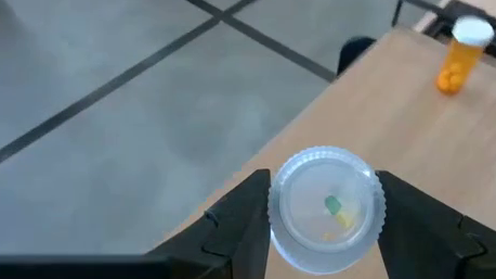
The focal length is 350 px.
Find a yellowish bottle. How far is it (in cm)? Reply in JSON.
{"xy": [472, 30], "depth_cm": 25.5}
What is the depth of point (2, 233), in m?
1.209
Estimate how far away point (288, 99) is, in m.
1.529
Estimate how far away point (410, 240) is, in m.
0.078
